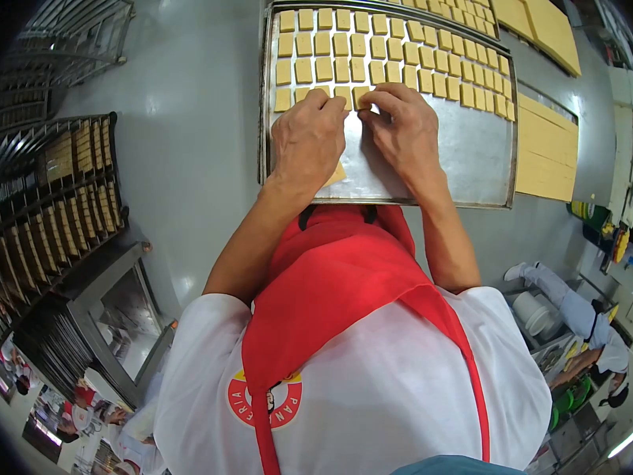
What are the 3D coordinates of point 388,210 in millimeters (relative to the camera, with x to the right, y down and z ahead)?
(173, -67, 570)

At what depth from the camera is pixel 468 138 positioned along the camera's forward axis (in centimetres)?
32.5

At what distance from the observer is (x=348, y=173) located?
348 mm

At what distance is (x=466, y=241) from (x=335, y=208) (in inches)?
10.21

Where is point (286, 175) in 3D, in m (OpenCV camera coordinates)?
(-0.035, -0.073, 0.277)

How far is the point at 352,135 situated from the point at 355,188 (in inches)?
3.16

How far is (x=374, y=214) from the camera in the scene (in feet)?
1.565

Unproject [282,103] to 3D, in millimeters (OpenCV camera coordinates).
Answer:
(-49, -184, 298)

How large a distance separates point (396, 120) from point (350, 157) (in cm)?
10.4

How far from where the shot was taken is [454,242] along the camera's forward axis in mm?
307

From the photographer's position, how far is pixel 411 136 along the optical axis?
24.2 centimetres

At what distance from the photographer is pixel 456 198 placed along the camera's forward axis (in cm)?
35.9

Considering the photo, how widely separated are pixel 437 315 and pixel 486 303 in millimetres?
159

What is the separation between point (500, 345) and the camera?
7.95 inches

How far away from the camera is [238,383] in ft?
0.580

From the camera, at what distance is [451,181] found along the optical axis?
349 mm
